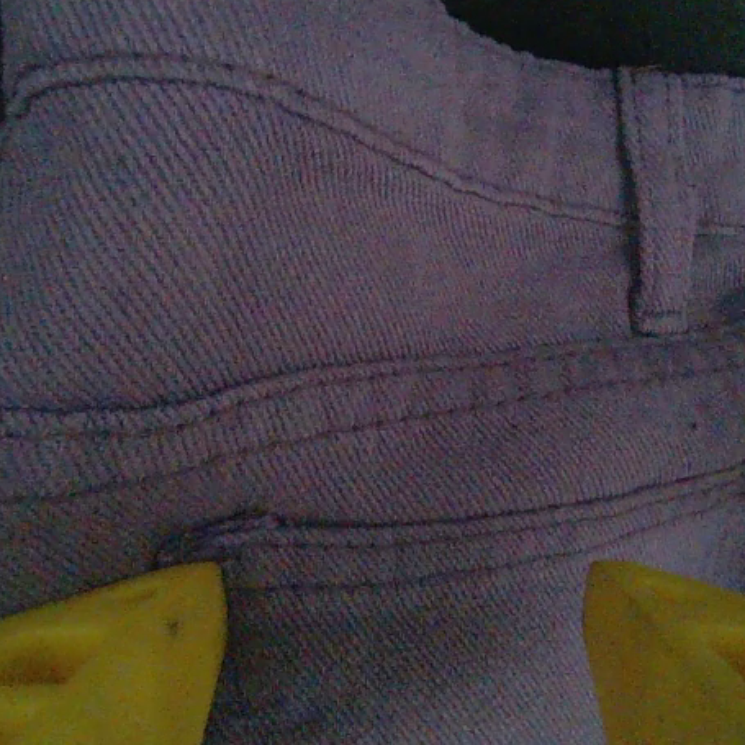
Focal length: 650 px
The purple garment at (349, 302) is located 0.04m from the end effector's fingertips.
